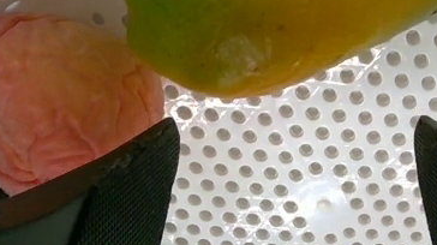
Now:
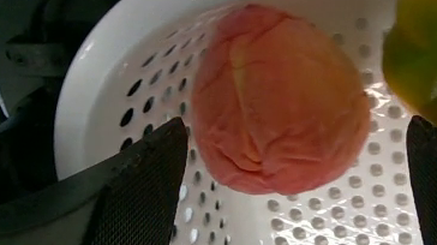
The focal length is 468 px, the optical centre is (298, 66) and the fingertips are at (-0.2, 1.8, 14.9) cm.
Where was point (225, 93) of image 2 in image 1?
out of view
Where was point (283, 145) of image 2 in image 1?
[40, 149]
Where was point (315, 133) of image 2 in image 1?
[68, 129]
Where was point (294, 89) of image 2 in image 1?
[31, 92]
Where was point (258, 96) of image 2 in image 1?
[0, 109]
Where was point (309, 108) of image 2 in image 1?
[53, 106]
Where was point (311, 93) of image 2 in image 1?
[52, 90]
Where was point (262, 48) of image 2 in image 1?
out of view
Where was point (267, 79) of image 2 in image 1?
[2, 90]
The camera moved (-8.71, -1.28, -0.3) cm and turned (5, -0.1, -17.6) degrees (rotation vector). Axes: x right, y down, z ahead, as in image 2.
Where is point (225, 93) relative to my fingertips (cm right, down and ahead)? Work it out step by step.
Match in image 1: out of view, so can't triangulate
Depth by eye ≈ 16.2 cm
Right of the camera = (x - centre x) × depth / focal length = (225 - 298) × 16.2 / 468 = -2.5 cm
Down from the camera = (y - centre y) × depth / focal length = (93 - 66) × 16.2 / 468 = 0.9 cm
From the fingertips = (right, down, depth) - fingertips = (-2.5, 0.9, 16.2) - (-0.2, 1.8, 14.9) = (-2.3, -0.9, 1.3) cm
Between the fingers? maybe
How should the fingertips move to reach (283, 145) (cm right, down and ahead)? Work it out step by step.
Match in image 1: (40, 149)
Lens distortion: small
Corrected for the turn = (40, 149) rotated by (-5, 0.1, 17.6) degrees = (19, 108)
Shift in x = 19 - 283 = -264 px
Pixels from centre = 19 - 298 = -279 px
Depth = (focal length × move right - pixels from centre × move ahead) / shift = (468 × (-8.71) - (-279) × (-0.3)) / (-264) = (-4076.28 - 83.7) / (-264) = -4159.98 / (-264) = 15.8 cm
Right of the camera = (x - centre x) × depth / focal length = (283 - 298) × 15.8 / 468 = -0.5 cm
Down from the camera = (y - centre y) × depth / focal length = (145 - 66) × 15.8 / 468 = 2.7 cm
From the fingertips = (right, down, depth) - fingertips = (-0.5, 2.7, 15.8) - (-0.2, 1.8, 14.9) = (-0.3, 0.9, 0.9) cm
Between the fingers? maybe
